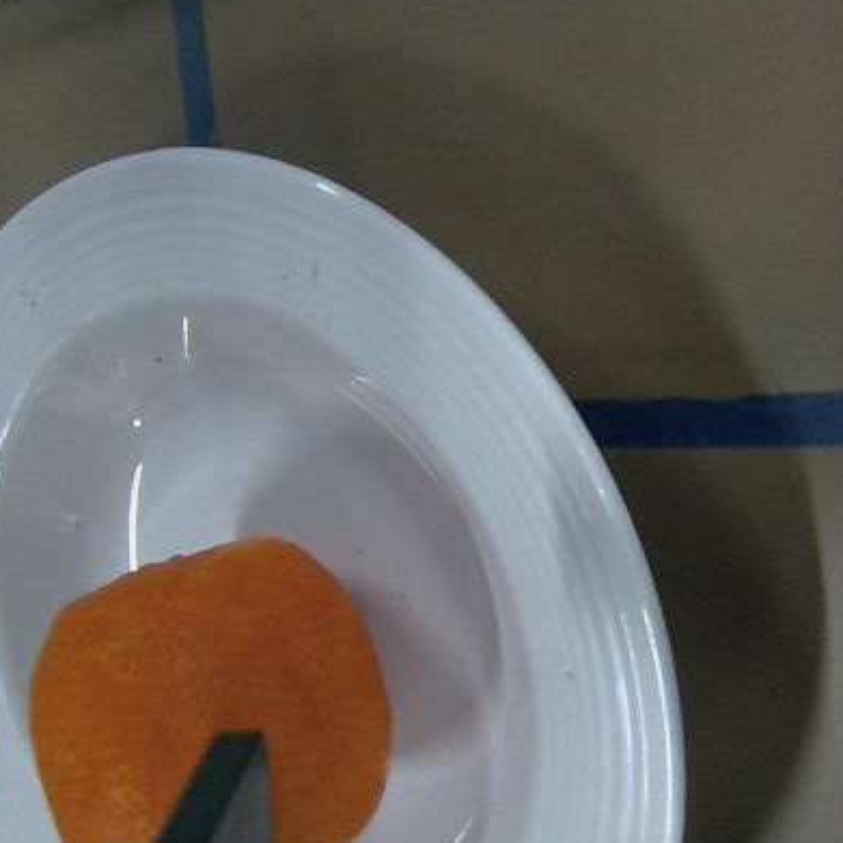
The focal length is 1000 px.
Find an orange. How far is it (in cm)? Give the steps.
Location: (238, 634)
Edges: (40, 773), (380, 678)
Apparent span = √((380 - 40)² + (773 - 678)²) = 353 px
Real span ≈ 6.2 cm
Distance = focal length · real span / apparent span = 1000 · 6.2 / 353 = 17.6 cm
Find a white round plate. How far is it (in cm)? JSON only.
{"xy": [199, 352], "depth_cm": 22.6}
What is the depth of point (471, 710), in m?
0.216
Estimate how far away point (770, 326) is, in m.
0.180
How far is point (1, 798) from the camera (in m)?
0.270
